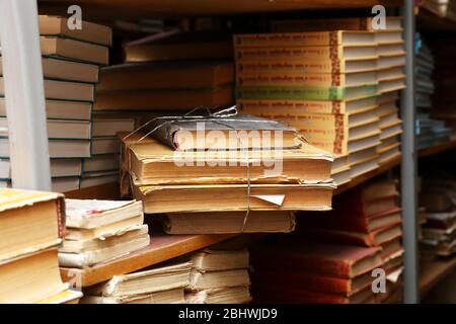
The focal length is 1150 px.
Question: What distance is the book spine at pixel (291, 93) from the camera at?
A. 3.6 meters B. 1.7 meters
Answer: B.

Question: Say how far the surface at (351, 266) is from the old book at pixel (222, 165).
A. 1.7 meters B. 3.1 meters C. 0.5 meters D. 0.9 meters
Answer: C.

Question: what's the gap in depth from the old book at pixel (222, 165) to the surface at (351, 266)
Give it in m. A rough figure will do.
Answer: 0.4 meters

Question: Of the surface at (351, 208) and the pile of tattered books at pixel (225, 173), which lies nearer to the camera?
A. the surface at (351, 208) B. the pile of tattered books at pixel (225, 173)
Answer: B.

Question: Tell me if the surface at (337, 51) is farther away than the surface at (1, 155).
A. No B. Yes
Answer: B.

